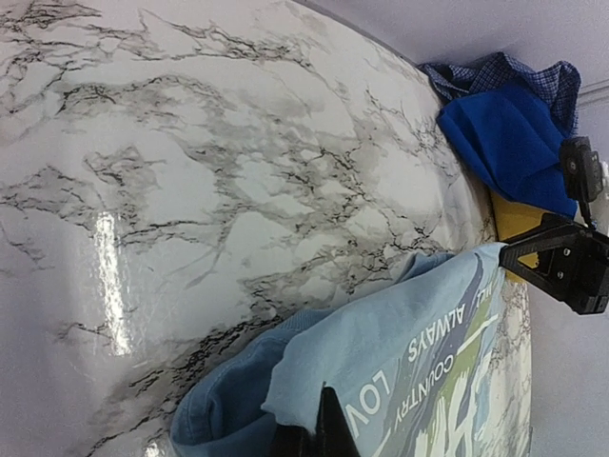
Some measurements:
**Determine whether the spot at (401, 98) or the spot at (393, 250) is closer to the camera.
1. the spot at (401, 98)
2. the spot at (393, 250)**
2

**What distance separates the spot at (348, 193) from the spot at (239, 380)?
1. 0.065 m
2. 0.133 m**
2

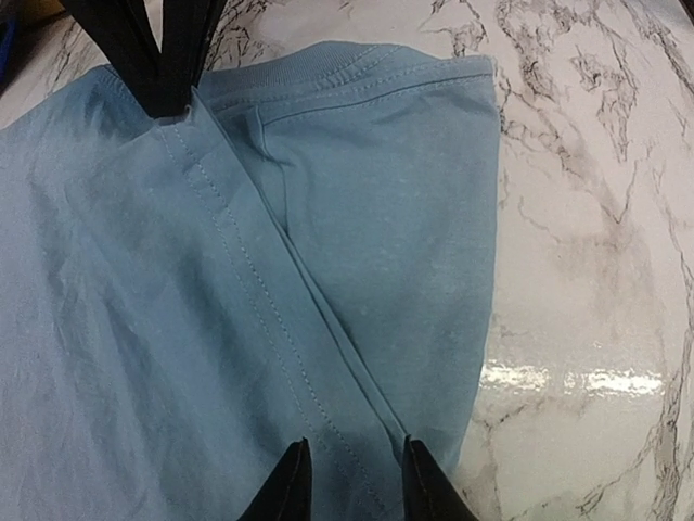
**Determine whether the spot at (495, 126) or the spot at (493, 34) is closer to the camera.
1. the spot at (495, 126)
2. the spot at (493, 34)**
1

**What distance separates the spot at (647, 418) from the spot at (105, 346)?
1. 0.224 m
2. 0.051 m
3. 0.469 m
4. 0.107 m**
1

